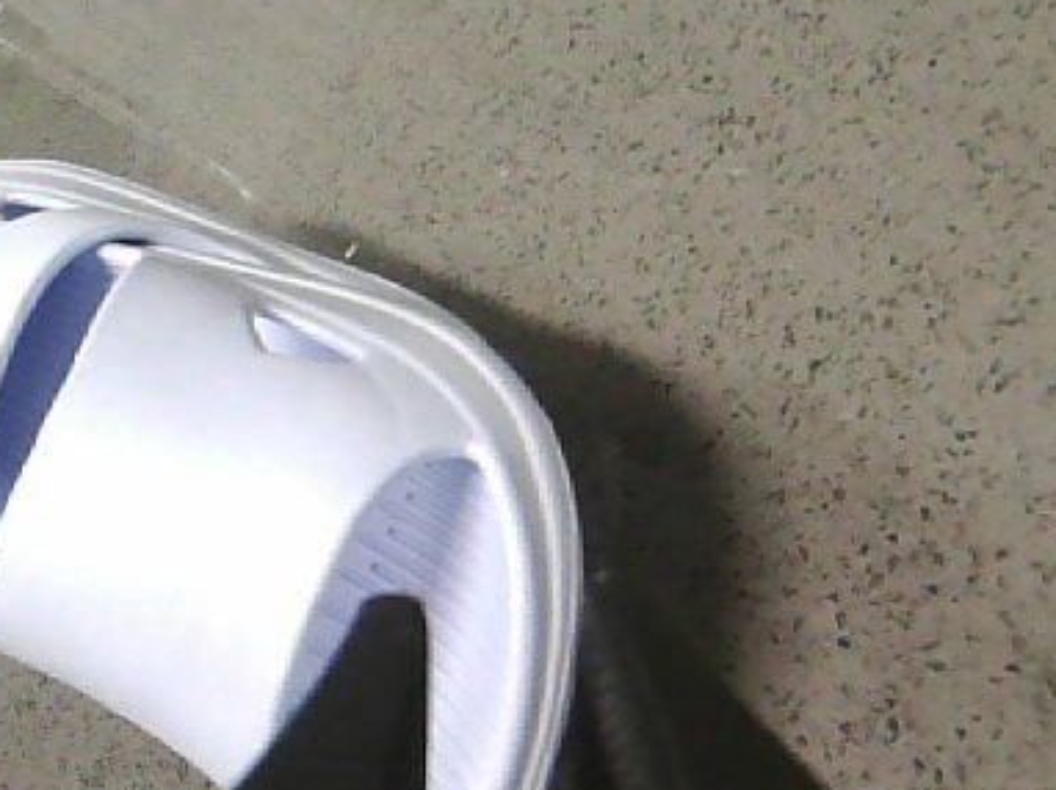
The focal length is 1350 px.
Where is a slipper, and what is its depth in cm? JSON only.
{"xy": [208, 435], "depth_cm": 25.2}
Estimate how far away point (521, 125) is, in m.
0.397
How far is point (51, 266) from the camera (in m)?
0.298
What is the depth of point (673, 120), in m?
0.348
